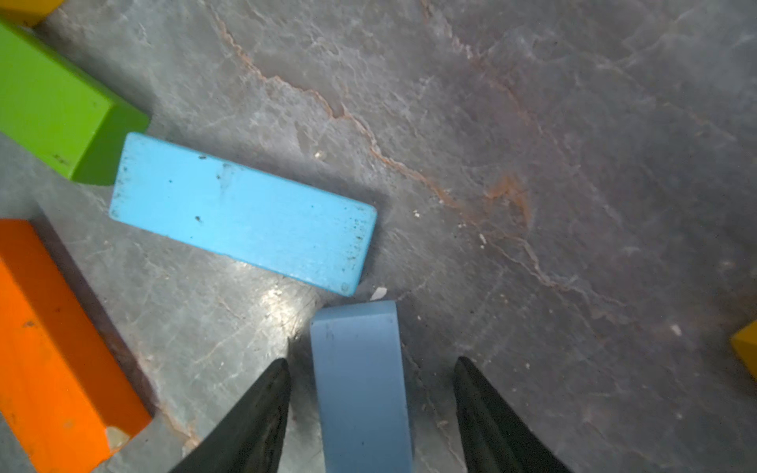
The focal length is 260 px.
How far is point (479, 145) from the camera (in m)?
0.097
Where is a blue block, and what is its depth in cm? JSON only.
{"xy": [298, 230], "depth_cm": 8.6}
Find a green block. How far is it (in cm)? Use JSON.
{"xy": [64, 117], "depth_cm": 8.8}
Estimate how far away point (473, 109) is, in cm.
9.7
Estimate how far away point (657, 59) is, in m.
0.094
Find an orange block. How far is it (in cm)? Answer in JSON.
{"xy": [72, 408], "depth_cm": 9.0}
